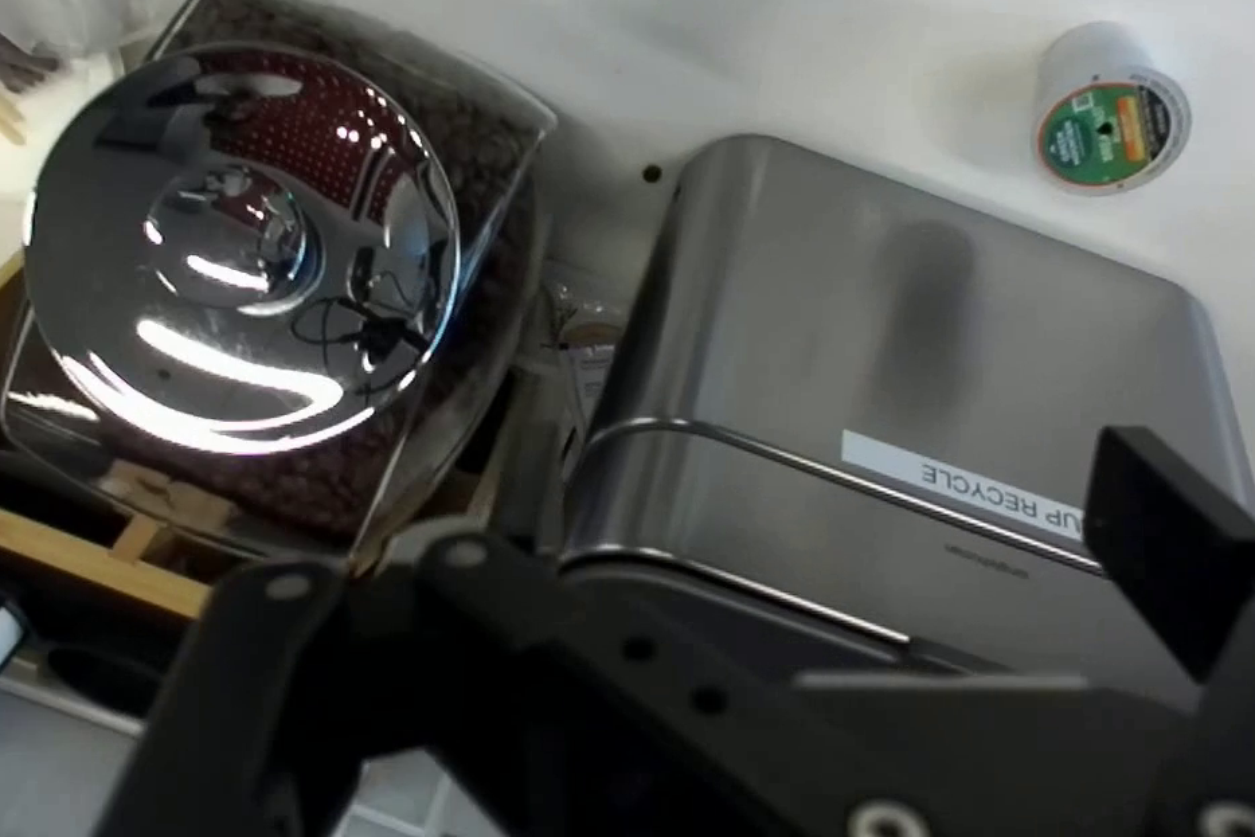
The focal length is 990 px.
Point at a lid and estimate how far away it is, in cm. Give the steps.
Location: (243, 247)
Endpoints: (26, 249), (457, 249)
Size in pixels = 457 − 26 = 431 px
Physical size ≈ 12.4 cm
Depth = focal length × physical size / size in pixels = 990 × 12.4 / 431 = 28.5 cm
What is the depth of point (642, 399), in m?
0.306
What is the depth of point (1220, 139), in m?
0.366
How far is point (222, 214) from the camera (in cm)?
29.9
